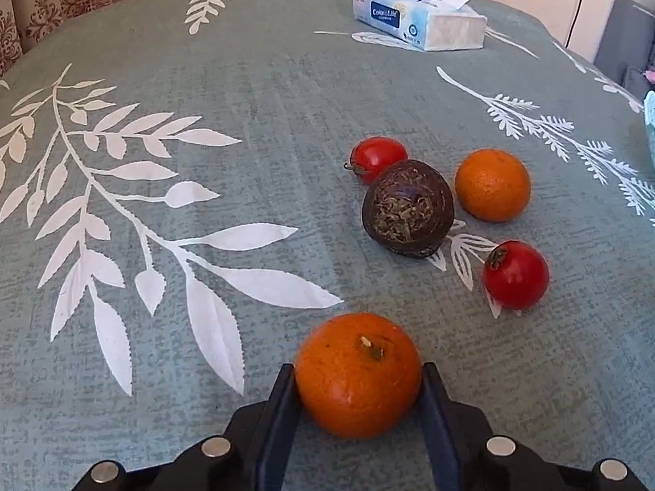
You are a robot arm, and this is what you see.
> Quick check: how far is the tissue box at column 405, row 12 from the orange at column 356, row 372?
(A) 0.35 m
(B) 1.56 m
(C) 0.95 m
(D) 0.58 m
A
> How wide do my fingers need to spread to hold the orange at column 356, row 372?
(A) 0.02 m
(B) 0.04 m
(C) 0.01 m
B
> depth check: the orange at column 356, row 372 vs the tissue box at column 405, row 12, which is farther
(A) the orange
(B) the tissue box
B
